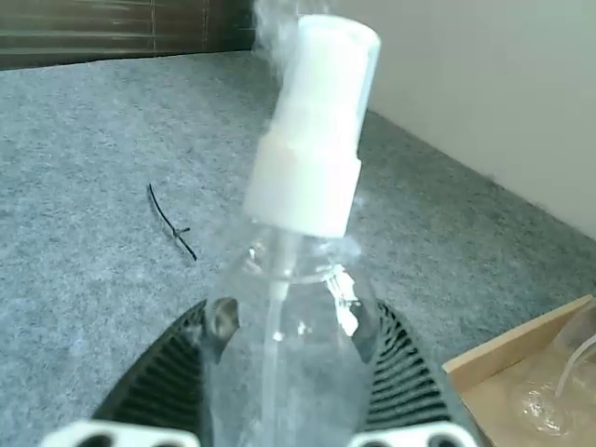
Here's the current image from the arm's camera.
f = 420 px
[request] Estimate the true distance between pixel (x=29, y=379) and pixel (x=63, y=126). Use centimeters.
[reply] Around 29.4 cm.
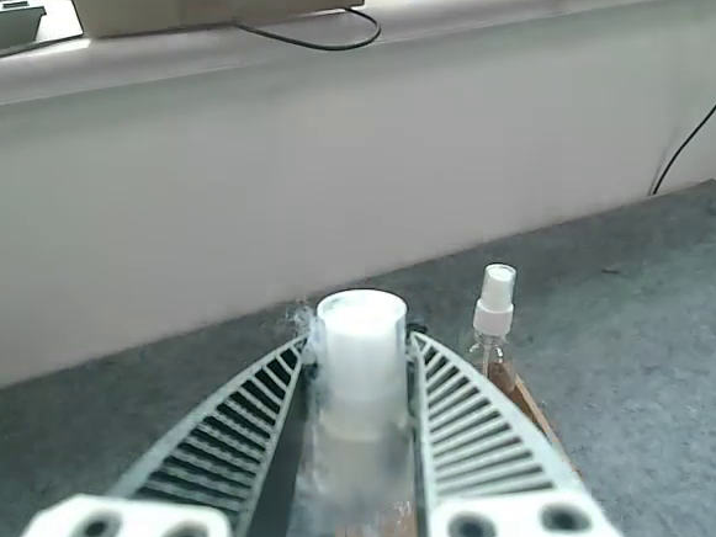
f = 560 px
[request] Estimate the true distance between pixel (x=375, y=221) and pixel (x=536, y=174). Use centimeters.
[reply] Around 19.3 cm.
